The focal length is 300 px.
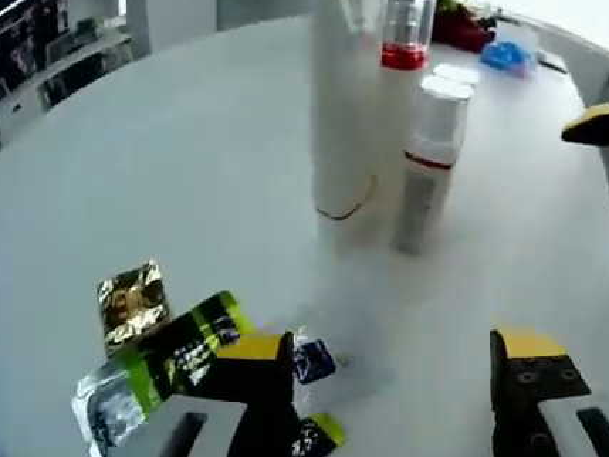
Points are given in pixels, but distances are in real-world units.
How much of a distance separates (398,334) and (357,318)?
0.027 metres

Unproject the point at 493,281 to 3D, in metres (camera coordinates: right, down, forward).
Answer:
(0.132, 0.041, 0.181)

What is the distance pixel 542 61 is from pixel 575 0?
3.894 ft

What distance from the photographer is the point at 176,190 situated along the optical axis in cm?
27.4

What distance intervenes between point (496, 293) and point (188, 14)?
2845mm

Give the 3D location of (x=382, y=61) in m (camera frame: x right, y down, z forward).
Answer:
(0.041, -0.096, 0.150)

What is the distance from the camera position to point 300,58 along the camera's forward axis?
0.553 metres

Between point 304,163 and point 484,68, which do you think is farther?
point 484,68

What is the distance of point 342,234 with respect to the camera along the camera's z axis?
0.207 meters

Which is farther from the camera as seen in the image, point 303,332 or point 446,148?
point 303,332

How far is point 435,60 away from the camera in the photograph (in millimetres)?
562

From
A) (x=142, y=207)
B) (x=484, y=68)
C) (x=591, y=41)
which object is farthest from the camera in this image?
(x=591, y=41)

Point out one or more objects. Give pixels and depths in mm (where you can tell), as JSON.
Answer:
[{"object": "red-banded pump bottle", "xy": [406, 34], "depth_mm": 142}, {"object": "tall white tube", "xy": [338, 84], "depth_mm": 125}, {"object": "white table", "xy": [112, 182]}]

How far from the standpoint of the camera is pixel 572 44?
1.059 m

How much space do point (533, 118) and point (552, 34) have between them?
1743 millimetres

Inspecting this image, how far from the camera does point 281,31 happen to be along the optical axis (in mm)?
798

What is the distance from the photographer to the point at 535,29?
1178mm

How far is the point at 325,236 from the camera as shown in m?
0.222
